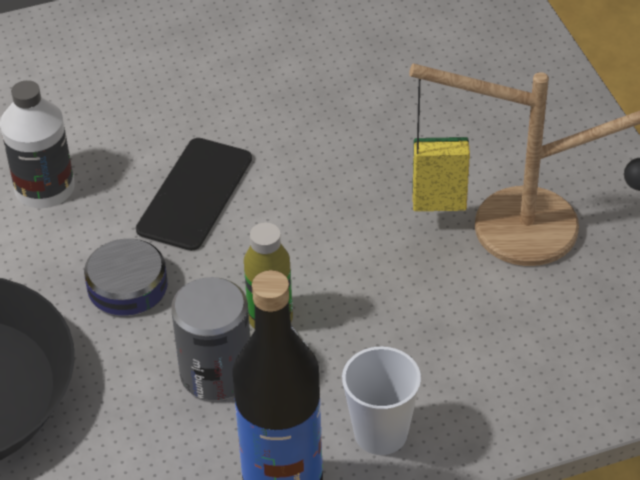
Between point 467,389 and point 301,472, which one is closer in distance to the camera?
point 301,472

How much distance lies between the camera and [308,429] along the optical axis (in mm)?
1537

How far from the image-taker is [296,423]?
1.518 m

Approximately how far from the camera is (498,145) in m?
1.965

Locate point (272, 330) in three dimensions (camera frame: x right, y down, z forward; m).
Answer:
(-0.040, 0.076, 1.453)

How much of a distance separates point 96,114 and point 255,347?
24.48 inches

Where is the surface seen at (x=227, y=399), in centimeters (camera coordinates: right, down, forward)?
(-9.2, 15.9, 173.0)

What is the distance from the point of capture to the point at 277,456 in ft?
5.075

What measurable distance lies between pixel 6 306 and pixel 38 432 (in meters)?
0.154

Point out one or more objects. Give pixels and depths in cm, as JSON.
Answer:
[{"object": "cup", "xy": [381, 387], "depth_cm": 168.8}]

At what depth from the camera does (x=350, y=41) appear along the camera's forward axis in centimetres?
209.1

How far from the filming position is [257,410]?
1.502m

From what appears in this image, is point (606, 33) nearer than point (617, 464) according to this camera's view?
No

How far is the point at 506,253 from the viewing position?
1836 millimetres

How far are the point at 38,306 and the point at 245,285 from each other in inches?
8.39

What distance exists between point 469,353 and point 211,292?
0.911 feet

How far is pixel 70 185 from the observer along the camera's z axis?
75.58 inches

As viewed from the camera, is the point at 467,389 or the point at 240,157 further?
the point at 240,157
